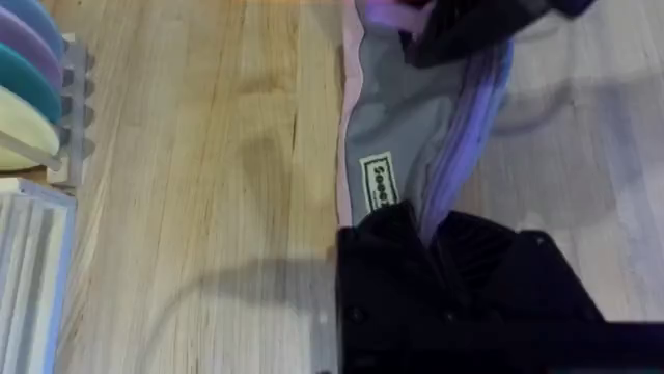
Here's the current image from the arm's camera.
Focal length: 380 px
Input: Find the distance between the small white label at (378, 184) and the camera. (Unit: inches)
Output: It's 8 inches away.
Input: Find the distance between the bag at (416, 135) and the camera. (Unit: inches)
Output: It's 8 inches away.
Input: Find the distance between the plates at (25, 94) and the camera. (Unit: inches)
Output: It's 9 inches away.
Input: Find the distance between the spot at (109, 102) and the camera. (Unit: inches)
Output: It's 12 inches away.
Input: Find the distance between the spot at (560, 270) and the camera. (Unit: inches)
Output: It's 5 inches away.
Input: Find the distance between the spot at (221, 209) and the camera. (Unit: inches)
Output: It's 11 inches away.
